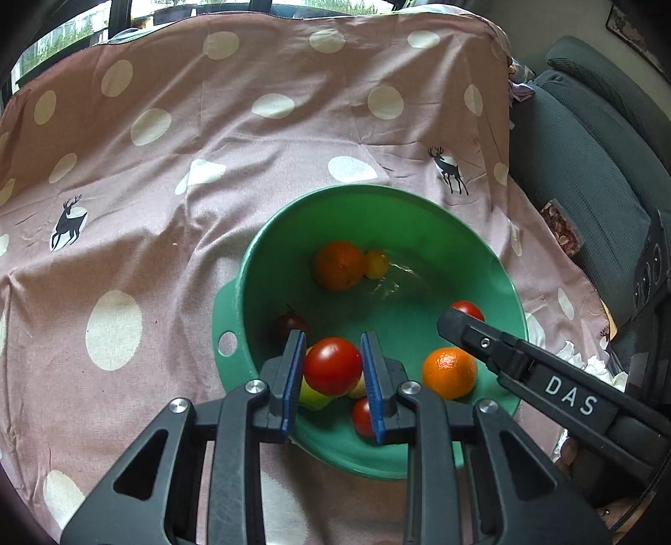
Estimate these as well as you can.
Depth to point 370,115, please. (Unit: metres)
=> 0.385 m.
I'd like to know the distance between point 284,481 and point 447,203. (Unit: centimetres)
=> 39.1 cm.
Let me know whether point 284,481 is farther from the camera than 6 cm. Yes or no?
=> Yes.
